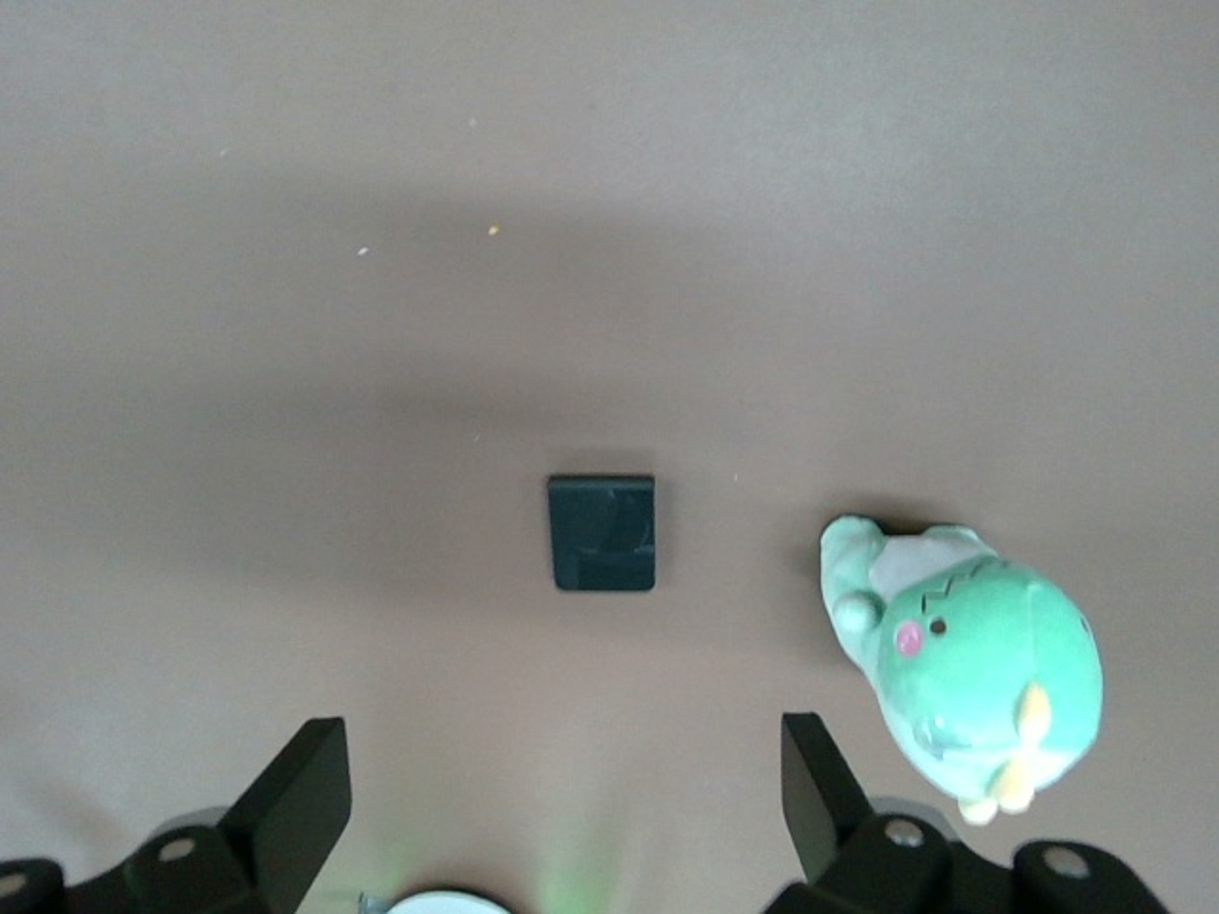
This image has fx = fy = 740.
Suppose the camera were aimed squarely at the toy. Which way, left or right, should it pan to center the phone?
left
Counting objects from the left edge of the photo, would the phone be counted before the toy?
yes
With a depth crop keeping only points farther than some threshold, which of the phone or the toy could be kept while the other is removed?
the phone
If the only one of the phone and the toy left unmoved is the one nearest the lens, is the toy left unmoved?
yes
